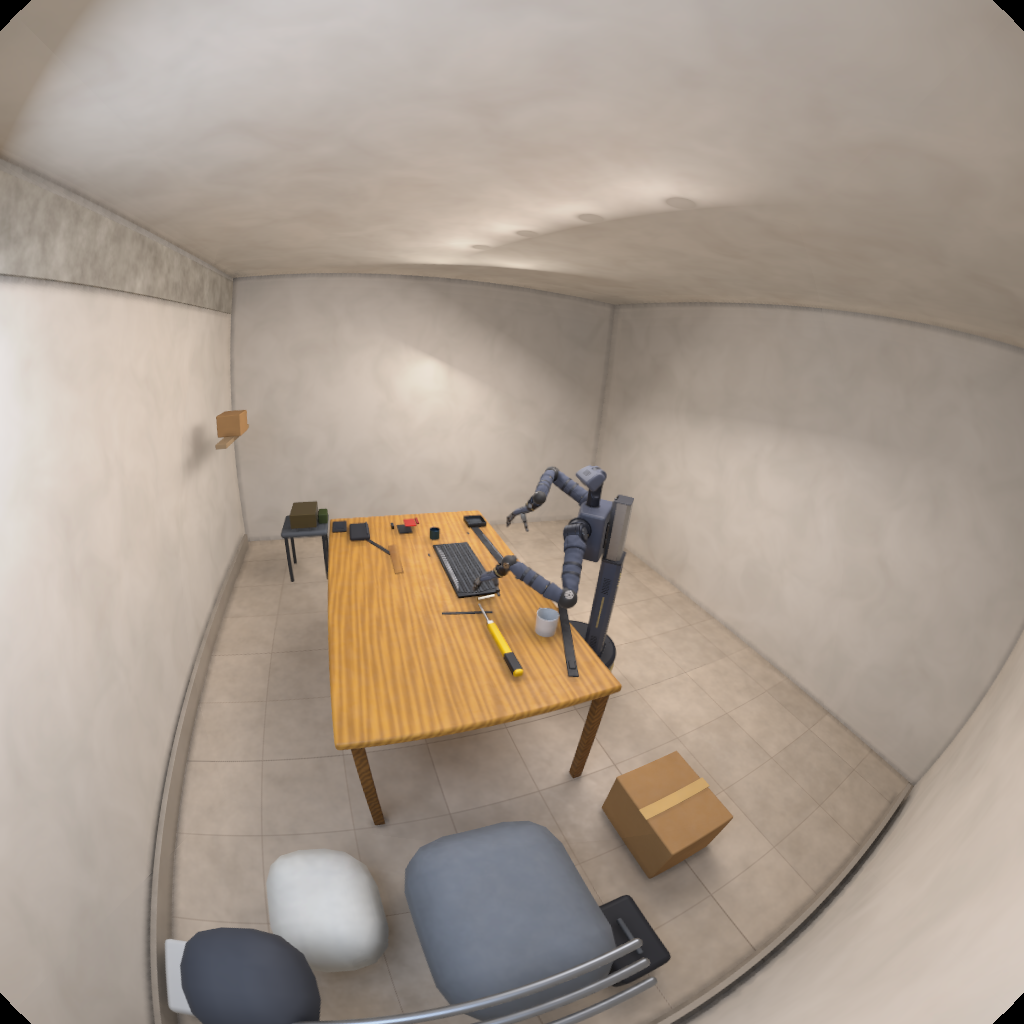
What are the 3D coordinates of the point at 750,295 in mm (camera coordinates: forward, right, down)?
(2407, 1696, -1540)

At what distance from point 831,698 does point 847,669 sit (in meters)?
0.262

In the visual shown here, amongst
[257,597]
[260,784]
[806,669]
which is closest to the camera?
[260,784]

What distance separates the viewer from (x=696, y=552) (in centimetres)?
350.6

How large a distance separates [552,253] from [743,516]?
238.9 cm

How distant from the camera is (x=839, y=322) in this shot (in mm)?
1991

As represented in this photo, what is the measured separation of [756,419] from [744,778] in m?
2.472

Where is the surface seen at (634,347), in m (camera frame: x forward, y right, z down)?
(4.074, 1.280, -1.719)

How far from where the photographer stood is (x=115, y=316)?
1138 mm

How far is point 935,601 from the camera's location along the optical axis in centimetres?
152.4

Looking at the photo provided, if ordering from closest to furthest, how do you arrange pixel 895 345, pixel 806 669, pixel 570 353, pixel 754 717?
pixel 895 345 < pixel 754 717 < pixel 806 669 < pixel 570 353

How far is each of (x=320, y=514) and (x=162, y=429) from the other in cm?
157.3

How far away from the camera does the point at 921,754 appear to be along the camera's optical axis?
55.81 inches

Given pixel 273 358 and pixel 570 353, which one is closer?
pixel 273 358

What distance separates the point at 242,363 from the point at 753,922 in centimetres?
517.5

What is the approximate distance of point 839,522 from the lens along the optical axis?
219.5 centimetres

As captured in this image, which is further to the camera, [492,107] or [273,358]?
[273,358]

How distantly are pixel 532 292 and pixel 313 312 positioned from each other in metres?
2.156

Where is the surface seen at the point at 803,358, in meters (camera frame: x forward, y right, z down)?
(2.320, 2.022, -1.065)

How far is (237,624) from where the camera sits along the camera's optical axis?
260.5cm

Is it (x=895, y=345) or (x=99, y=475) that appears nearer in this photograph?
(x=99, y=475)

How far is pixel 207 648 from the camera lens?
2.203 m

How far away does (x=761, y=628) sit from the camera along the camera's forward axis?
9.260ft
